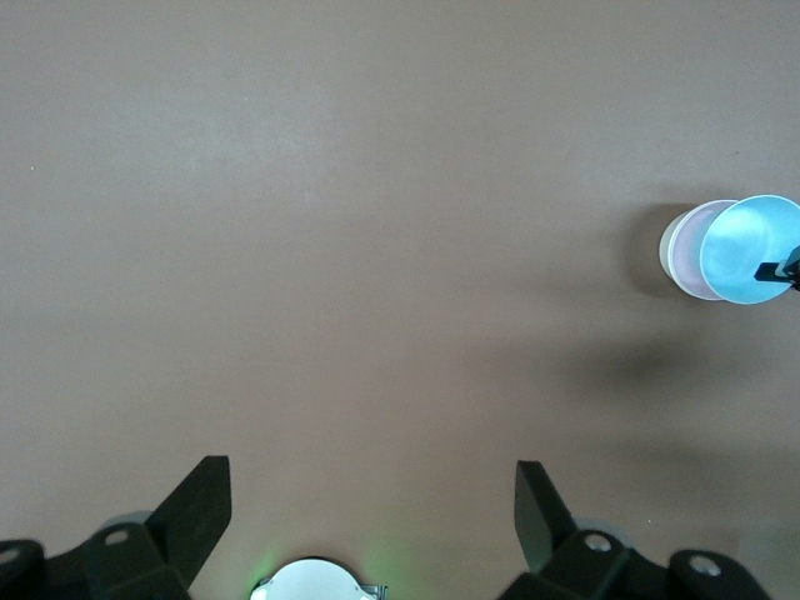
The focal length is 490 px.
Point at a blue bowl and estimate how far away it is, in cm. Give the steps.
Pixel: (756, 231)
Edges: (749, 198), (749, 303)
Span in pixels = 303 - 198 = 105 px
True span: about 11.9 cm
Depth = focal length * true span / span in pixels = 490 * 11.9 / 105 = 55.5 cm
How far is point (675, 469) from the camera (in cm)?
67.9
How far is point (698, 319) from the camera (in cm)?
63.7
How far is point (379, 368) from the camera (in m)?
0.656
